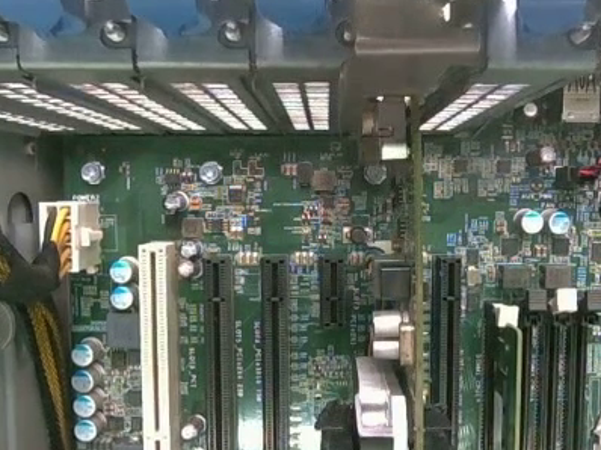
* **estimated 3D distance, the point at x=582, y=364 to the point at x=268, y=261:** 121mm.
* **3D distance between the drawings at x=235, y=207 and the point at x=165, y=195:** No drawings in this image.
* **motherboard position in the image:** x=289, y=195
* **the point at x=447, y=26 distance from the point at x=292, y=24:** 27mm.
